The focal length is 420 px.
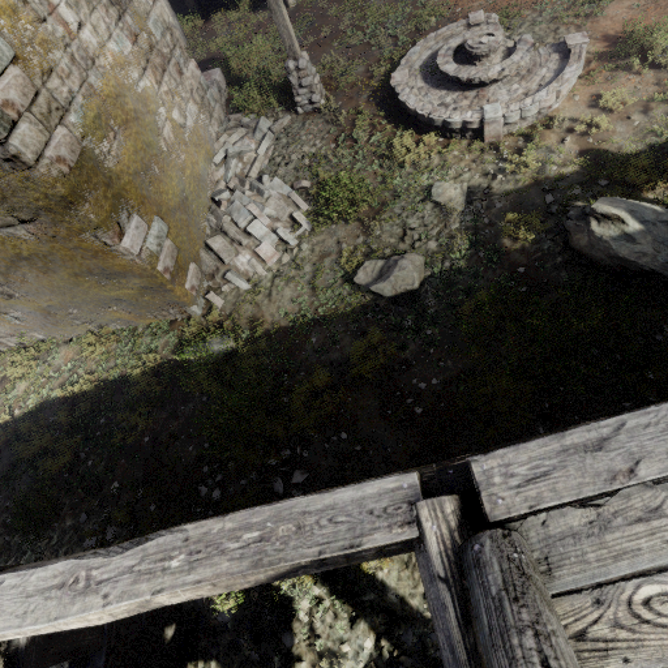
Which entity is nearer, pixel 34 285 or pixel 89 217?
pixel 89 217

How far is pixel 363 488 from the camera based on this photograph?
2.93 m

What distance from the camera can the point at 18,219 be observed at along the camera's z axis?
662 cm

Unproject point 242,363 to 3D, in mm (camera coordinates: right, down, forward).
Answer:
(-1724, 520, 8058)

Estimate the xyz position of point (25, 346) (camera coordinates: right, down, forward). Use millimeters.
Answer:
(-7468, 247, 10545)

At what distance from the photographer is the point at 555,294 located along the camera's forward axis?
6642 millimetres

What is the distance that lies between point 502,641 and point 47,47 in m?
8.57

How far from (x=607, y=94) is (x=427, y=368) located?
6.79 m

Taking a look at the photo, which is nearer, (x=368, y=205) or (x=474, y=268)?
(x=474, y=268)

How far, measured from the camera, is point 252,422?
7283 mm

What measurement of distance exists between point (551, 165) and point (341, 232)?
4.34m

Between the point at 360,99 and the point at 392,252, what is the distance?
5.12 metres

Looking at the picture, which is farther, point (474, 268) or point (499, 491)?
point (474, 268)

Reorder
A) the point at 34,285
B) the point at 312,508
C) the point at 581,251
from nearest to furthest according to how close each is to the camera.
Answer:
the point at 312,508 → the point at 581,251 → the point at 34,285

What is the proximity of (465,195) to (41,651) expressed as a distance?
878cm

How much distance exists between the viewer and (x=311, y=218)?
9.27 m

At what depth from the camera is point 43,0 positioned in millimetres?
6057

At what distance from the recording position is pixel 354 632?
614cm

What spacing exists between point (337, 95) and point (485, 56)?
4.02 metres

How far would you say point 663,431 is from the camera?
100.0 inches

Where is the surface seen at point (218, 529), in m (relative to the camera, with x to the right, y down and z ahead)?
(-0.81, 1.36, 3.12)

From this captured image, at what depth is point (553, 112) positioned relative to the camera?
8.27 m

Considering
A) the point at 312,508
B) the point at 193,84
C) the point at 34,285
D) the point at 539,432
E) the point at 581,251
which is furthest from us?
the point at 193,84
